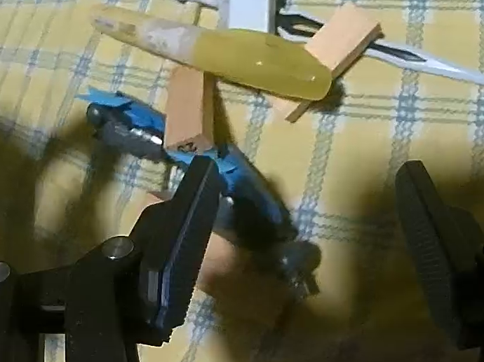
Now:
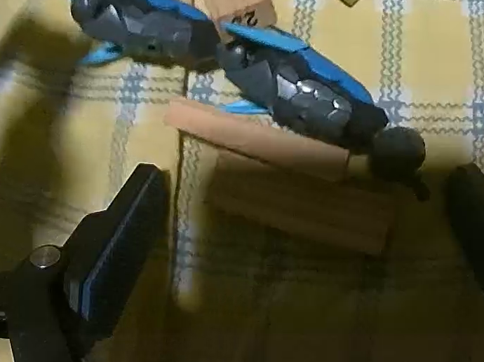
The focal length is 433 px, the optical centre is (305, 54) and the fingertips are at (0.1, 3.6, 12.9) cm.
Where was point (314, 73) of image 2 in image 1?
[231, 194]
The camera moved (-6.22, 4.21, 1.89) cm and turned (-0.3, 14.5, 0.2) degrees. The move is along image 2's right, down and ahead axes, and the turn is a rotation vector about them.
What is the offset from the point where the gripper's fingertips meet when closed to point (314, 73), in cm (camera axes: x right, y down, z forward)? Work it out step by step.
Same point in image 1: (231, 194)
Lens distortion: small
Corrected for the turn = (231, 194) rotated by (0.3, -14.5, -0.2) degrees = (111, 203)
Disparity in x = 111 - 314 = -203 px
Pixels from centre = 111 - 305 = -194 px
Depth = (focal length × move right - pixels from centre × move ahead) / disparity = (433 × (-6.22) - (-194) × 1.89) / (-203) = (-2693.26 - (-366.66)) / (-203) = -2326.6 / (-203) = 11.5 cm
Right of the camera = (x - centre x) × depth / focal length = (314 - 305) × 11.5 / 433 = 0.2 cm
Down from the camera = (y - centre y) × depth / focal length = (73 - 54) × 11.5 / 433 = 0.5 cm
From the fingertips = (right, down, depth) - fingertips = (0.2, 0.5, 11.5) - (0.1, 3.6, 12.9) = (0.1, -3.1, -1.4) cm
Would the fingertips close on that exact spot? no
